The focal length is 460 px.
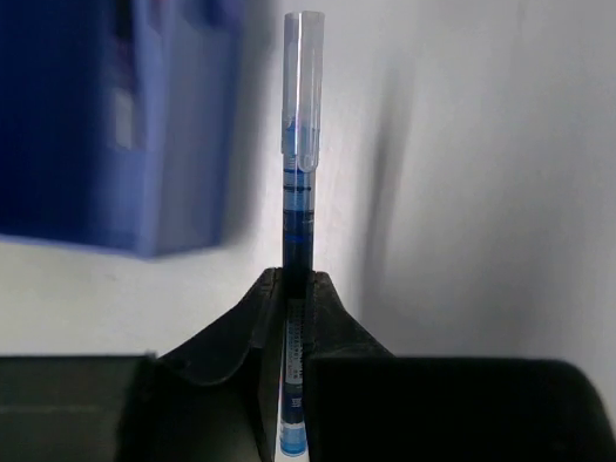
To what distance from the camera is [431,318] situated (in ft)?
0.76

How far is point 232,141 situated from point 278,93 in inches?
1.39

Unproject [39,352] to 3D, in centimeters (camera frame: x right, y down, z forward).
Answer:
(-15.8, 7.2, 27.1)

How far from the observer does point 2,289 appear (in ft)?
0.90

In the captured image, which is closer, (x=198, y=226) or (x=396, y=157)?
(x=198, y=226)

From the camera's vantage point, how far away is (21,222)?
0.26 metres

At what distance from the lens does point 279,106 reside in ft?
0.80

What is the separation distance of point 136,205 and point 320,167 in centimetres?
10.6

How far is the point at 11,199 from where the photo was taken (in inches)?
9.99

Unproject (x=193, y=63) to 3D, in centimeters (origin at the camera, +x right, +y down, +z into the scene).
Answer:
(-4.8, -6.9, 19.1)

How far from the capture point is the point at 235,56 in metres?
0.24

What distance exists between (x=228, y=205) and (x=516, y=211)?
0.484 feet

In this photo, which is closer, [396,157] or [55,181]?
[396,157]

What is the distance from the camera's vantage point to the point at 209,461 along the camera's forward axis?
56 mm

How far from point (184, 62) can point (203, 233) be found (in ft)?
0.25

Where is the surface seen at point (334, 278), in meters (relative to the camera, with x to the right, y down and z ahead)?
(0.014, 0.025, 0.240)

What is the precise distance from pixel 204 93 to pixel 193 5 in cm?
3.6

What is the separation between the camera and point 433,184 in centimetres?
23.1

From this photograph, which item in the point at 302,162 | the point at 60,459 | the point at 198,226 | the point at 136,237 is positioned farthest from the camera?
the point at 136,237

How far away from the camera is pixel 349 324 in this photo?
97 millimetres

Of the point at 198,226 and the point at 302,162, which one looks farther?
the point at 198,226

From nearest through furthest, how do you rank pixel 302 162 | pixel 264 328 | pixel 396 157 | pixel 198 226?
pixel 264 328
pixel 302 162
pixel 198 226
pixel 396 157

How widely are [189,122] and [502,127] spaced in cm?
14.9
